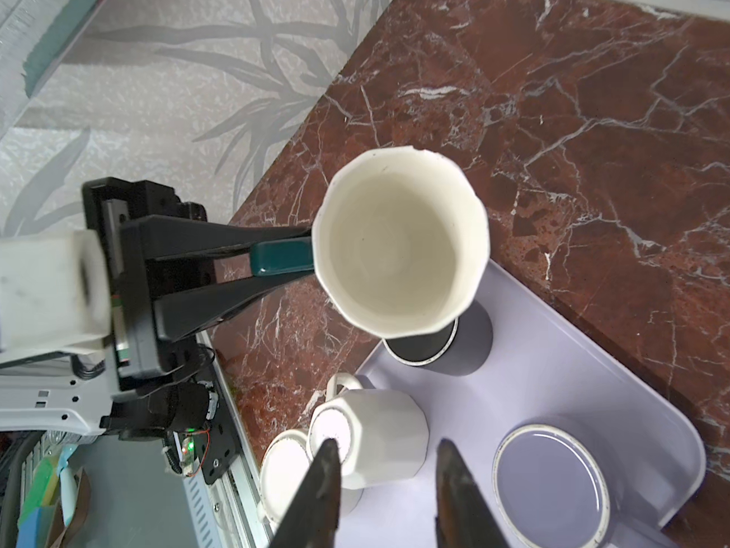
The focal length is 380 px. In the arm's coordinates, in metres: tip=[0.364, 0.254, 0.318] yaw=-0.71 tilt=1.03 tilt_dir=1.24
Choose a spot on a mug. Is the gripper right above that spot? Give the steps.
Mug: pixel (375, 421)
Where the gripper would land: (549, 446)
Offset right in the image ~ -0.141 m
Offset up in the image ~ 0.016 m
Image right, in the arm's axes = (cos(yaw), sin(yaw)) = (cos(-0.71), sin(-0.71)) = (0.758, -0.652)
Image up, in the arm's axes = (-sin(yaw), cos(yaw)) = (0.652, 0.758)
Move = offset right * image right + offset up * image up = -0.141 * (0.758, -0.652) + 0.016 * (0.652, 0.758) = (-0.096, 0.104) m
Goal = tip + move = (0.364, 0.254) + (-0.096, 0.104) = (0.268, 0.358) m
Length of the move = sqrt((-0.096)**2 + 0.104**2) = 0.142 m
Lined up (within 0.02 m)? 0.142 >= 0.02, so no
